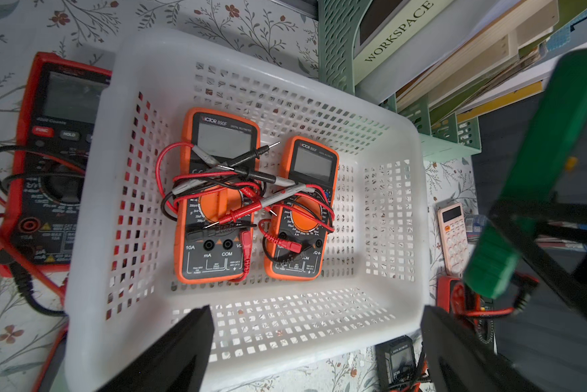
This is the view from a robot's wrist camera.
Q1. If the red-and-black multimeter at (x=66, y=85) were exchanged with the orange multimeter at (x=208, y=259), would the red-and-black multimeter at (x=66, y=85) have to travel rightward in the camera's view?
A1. yes

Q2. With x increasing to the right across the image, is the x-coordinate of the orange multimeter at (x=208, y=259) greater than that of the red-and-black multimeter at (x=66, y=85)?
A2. yes

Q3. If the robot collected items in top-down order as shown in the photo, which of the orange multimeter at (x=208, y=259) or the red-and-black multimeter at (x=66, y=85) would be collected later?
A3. the orange multimeter

